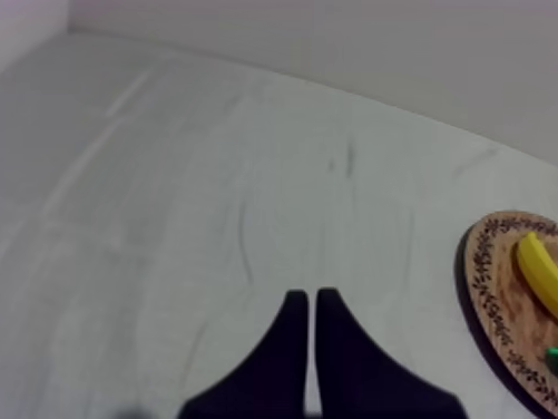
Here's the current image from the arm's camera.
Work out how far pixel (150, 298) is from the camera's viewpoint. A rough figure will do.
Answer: 321mm from the camera.
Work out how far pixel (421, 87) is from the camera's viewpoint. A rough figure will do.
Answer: 645mm from the camera.
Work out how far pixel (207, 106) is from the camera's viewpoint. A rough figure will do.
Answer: 537mm from the camera.
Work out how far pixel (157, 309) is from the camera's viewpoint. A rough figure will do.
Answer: 316mm from the camera.
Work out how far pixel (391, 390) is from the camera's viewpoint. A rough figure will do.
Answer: 68mm from the camera.
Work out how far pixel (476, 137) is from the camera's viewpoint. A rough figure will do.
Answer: 656mm from the camera.
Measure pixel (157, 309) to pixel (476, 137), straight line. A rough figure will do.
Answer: 575mm or so.
